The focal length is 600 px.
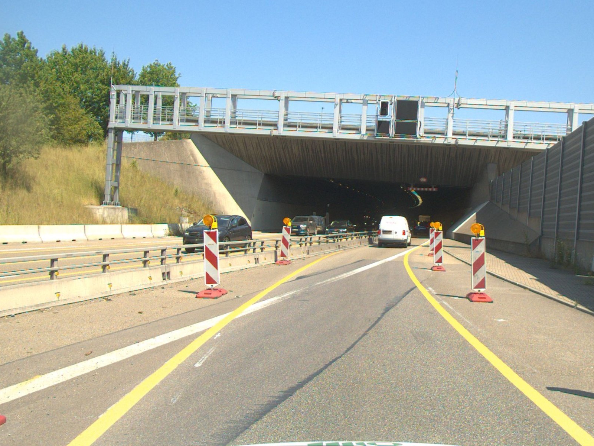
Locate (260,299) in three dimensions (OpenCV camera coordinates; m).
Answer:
(-0.69, 1.39, 11.54)

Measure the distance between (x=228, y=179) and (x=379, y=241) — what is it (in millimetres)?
28313

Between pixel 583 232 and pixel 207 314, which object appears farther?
pixel 583 232

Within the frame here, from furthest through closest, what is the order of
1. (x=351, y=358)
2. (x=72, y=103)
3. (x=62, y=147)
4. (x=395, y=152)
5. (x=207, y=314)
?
1. (x=395, y=152)
2. (x=72, y=103)
3. (x=62, y=147)
4. (x=207, y=314)
5. (x=351, y=358)

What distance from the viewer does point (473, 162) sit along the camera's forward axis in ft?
185

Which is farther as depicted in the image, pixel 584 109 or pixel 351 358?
pixel 584 109

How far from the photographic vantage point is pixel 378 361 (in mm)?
6652

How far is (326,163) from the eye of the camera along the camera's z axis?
198 feet

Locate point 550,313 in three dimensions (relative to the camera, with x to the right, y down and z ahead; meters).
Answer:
(4.47, 1.51, 10.38)

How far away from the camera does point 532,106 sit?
3700 centimetres

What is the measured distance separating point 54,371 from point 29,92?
4234 cm

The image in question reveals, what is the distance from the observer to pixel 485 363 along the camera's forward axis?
667 cm

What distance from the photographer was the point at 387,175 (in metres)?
60.0

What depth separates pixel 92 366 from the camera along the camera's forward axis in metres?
6.23

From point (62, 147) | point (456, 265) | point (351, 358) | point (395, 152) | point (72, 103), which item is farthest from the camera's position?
point (395, 152)

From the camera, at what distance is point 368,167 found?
59621 millimetres

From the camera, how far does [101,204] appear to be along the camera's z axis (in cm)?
4209

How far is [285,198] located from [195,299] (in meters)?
60.6

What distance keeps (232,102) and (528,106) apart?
758 inches

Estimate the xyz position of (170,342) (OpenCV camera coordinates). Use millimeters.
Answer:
(-1566, 1412, 7515)

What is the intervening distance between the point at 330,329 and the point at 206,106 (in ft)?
113

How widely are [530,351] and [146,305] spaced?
21.0 feet

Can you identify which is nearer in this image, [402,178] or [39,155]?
[39,155]
